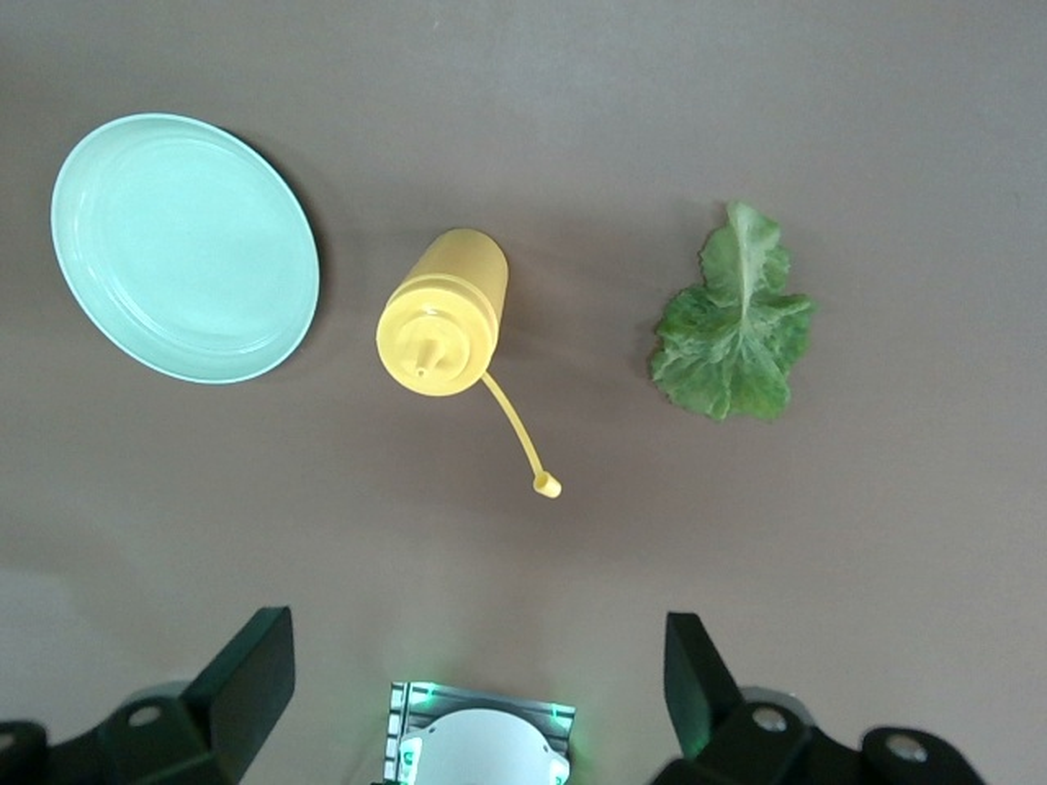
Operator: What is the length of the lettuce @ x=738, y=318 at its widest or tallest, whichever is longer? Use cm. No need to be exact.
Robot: 16
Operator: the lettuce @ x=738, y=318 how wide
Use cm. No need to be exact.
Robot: 11
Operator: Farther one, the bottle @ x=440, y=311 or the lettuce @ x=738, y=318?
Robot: lettuce
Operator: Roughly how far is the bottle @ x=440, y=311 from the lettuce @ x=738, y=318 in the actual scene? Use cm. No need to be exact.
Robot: 25
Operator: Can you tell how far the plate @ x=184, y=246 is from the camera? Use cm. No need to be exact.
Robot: 48
